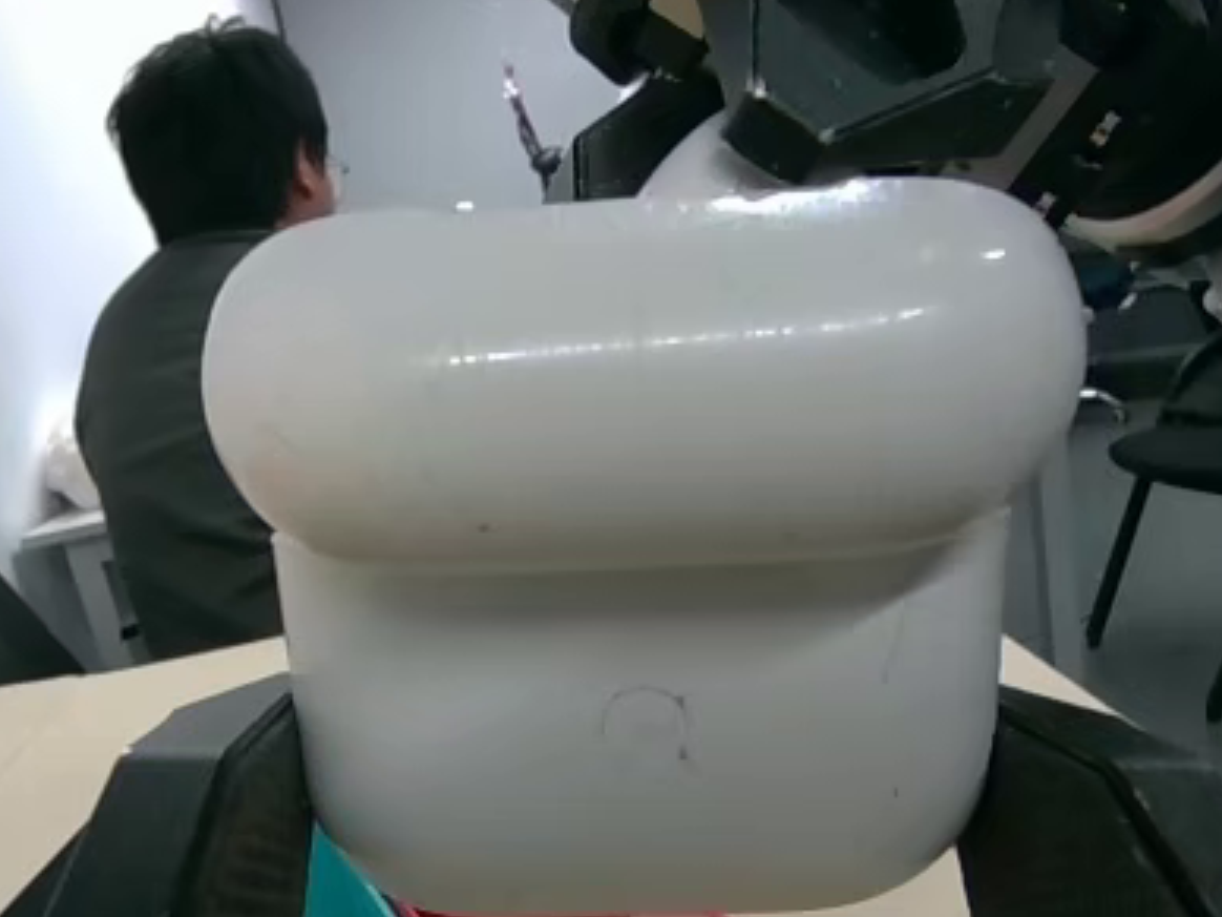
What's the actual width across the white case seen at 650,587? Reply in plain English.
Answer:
The estimated width of the white case seen at 650,587 is 5.1 cm.
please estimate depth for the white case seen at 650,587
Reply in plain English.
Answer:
From the look of it, the white case seen at 650,587 is 8.2 cm from the camera.
